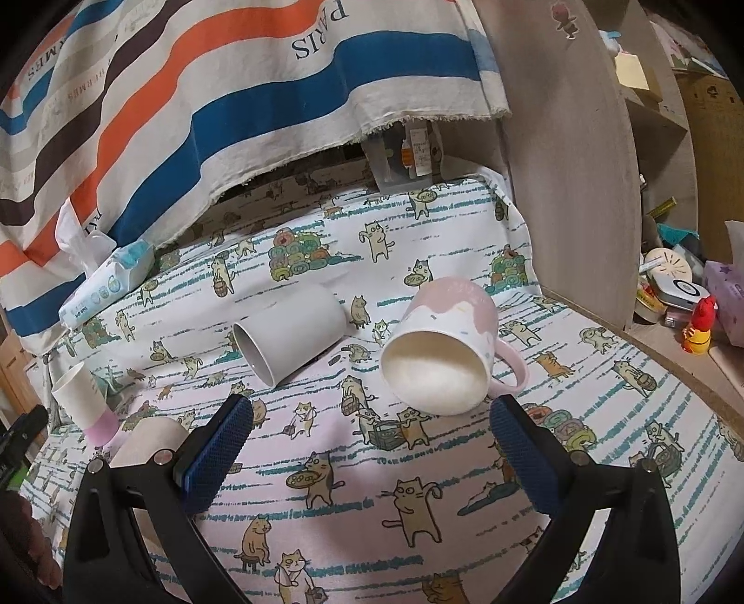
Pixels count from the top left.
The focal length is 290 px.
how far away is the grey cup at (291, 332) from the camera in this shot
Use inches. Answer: Around 11.0 in
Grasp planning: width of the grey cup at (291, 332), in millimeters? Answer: Around 72 mm
